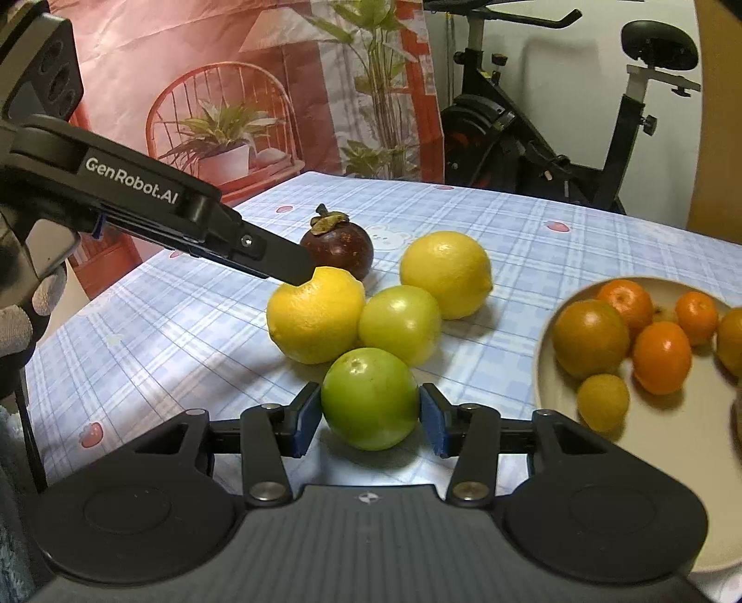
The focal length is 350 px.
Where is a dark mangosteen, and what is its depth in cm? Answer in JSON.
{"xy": [341, 251], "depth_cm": 24.0}
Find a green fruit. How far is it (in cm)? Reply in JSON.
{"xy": [370, 399], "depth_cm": 11.9}
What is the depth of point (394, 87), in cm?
92.9
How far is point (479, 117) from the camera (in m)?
0.996
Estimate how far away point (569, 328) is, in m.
0.149
